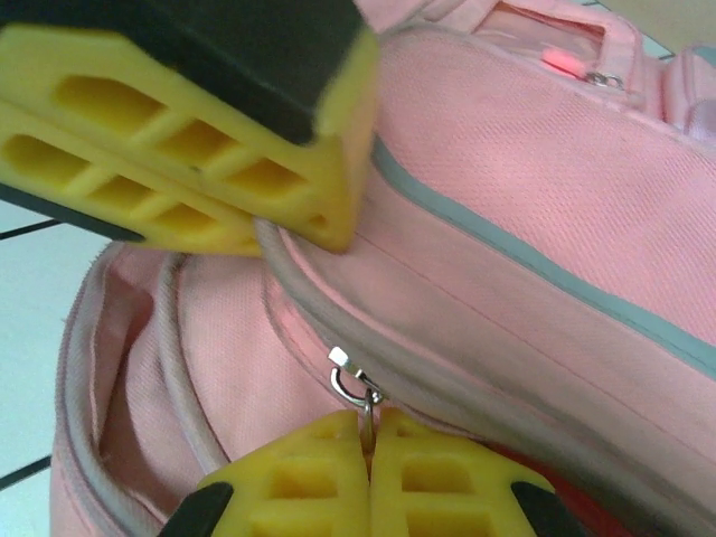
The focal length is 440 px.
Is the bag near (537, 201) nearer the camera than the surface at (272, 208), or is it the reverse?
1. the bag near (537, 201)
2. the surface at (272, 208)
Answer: 2
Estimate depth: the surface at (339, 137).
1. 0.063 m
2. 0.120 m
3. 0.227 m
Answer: 1
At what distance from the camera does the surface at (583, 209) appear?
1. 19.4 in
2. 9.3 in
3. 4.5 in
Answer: 3
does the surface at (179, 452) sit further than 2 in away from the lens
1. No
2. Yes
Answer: 2
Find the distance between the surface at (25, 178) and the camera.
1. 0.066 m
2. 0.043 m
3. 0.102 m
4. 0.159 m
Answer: 1
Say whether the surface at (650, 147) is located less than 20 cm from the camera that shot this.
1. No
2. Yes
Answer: 2
